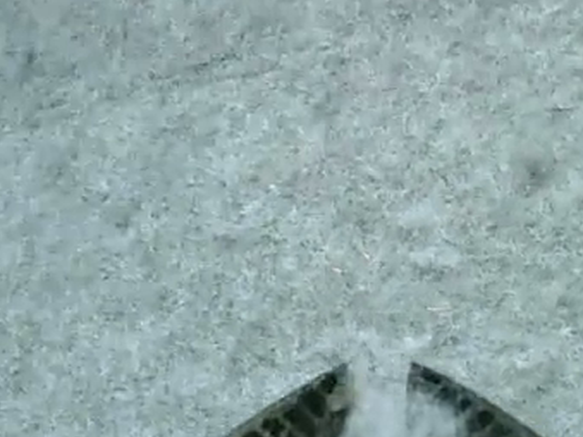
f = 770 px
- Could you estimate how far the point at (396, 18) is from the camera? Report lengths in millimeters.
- 227 millimeters from the camera.
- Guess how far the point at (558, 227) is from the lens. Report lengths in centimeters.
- That's 18.5 centimeters.
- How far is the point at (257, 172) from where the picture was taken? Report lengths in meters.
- It's 0.238 meters away.
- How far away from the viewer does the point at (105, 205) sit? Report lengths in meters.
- Somewhere near 0.265 meters.
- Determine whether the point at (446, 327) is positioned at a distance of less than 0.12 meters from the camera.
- No.
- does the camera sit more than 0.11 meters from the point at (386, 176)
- Yes.
